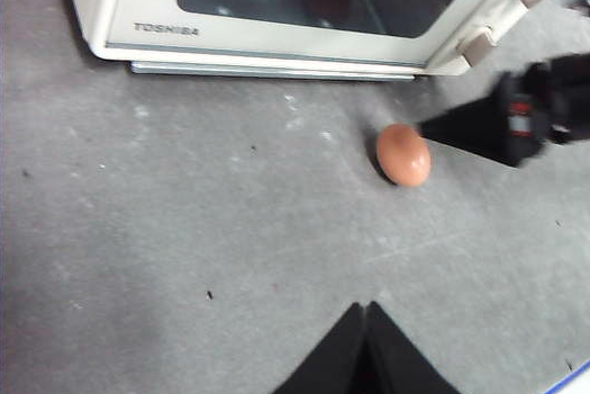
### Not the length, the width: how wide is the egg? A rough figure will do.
5 cm

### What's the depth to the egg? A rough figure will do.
43 cm

